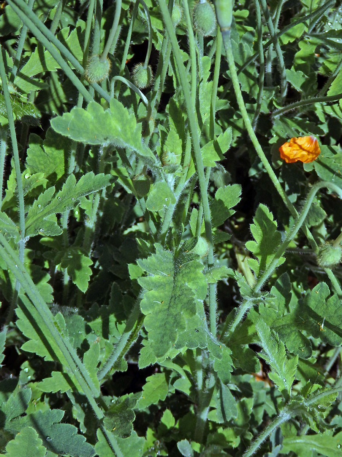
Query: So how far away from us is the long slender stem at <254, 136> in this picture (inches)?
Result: approximately 11.7 in
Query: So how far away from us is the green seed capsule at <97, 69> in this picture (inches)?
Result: approximately 11.4 in
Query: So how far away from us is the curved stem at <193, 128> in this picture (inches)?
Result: approximately 10.6 in
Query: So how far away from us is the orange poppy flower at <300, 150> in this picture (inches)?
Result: approximately 15.3 in
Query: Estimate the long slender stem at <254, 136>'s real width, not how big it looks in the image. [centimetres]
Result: approximately 0.3 cm
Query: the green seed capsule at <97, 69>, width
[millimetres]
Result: approximately 12 mm
